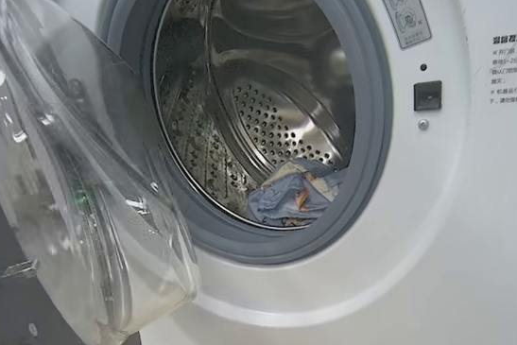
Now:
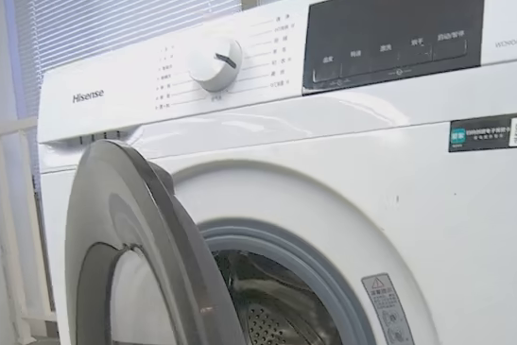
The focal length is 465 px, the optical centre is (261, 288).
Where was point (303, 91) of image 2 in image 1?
out of view
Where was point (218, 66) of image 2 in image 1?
out of view
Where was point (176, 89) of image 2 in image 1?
out of view
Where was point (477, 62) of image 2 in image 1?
out of view
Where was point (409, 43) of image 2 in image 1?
out of view
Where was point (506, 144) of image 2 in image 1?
out of view
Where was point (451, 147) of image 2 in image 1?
out of view
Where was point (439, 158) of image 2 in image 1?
out of view
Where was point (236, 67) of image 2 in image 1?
out of view
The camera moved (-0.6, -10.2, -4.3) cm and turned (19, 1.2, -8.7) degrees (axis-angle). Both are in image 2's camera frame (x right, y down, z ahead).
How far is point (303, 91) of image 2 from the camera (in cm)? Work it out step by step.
Match in image 1: out of view, so can't triangulate
Depth ≈ 42.8 cm
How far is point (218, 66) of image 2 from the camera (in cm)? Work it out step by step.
Match in image 1: out of view, so can't triangulate
Depth ≈ 45.3 cm
